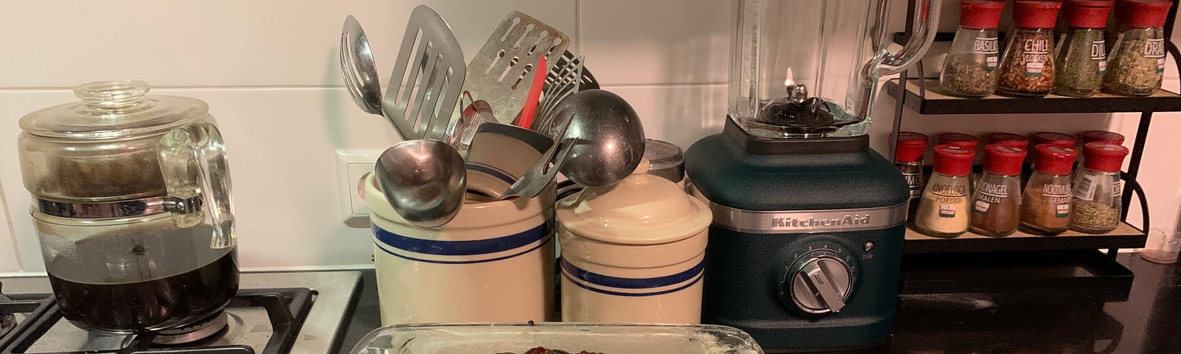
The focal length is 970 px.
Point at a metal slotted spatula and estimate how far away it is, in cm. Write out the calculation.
Pixel: (513, 63)
Edges: (486, 100), (541, 21)
Apparent size = √((541 − 486)² + (100 − 21)²) = 96 px
True size ≈ 9.8 cm
Distance = focal length × true size / apparent size = 970 × 9.8 / 96 = 99.0 cm
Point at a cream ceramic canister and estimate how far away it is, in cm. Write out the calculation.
Pixel: (466, 259)
Edges: (375, 265), (554, 251)
Apparent size = √((554 − 375)² + (265 − 251)²) = 180 px
True size ≈ 16.1 cm
Distance = focal length × true size / apparent size = 970 × 16.1 / 180 = 86.8 cm
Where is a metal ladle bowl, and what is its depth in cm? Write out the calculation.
Pixel: (600, 137)
Edges: (590, 90), (610, 184)
Apparent size = √((610 − 590)² + (184 − 90)²) = 96 px
True size ≈ 8.2 cm
Distance = focal length × true size / apparent size = 970 × 8.2 / 96 = 82.9 cm
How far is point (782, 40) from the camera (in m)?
1.02
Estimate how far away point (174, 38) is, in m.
1.04
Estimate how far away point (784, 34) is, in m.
1.02
